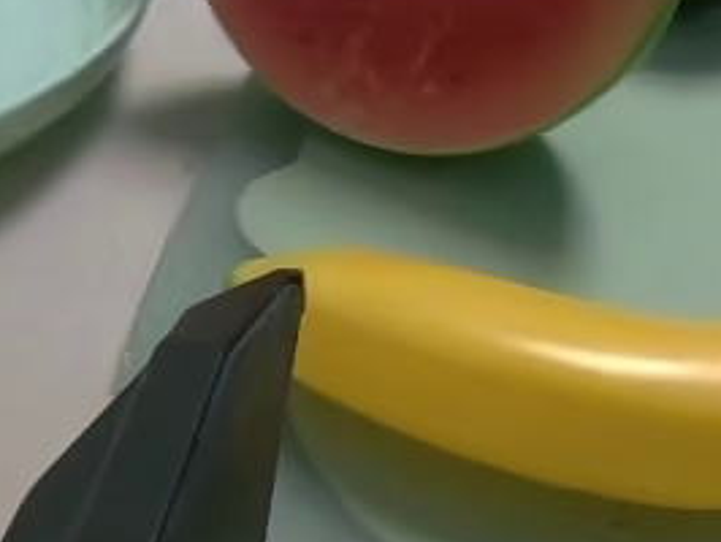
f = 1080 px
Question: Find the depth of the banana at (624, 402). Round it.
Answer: From the lens, the banana at (624, 402) is about 7 inches away.

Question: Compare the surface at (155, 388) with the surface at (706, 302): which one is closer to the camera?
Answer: Out of the surface at (155, 388) and the surface at (706, 302), closest to the camera is the surface at (155, 388).

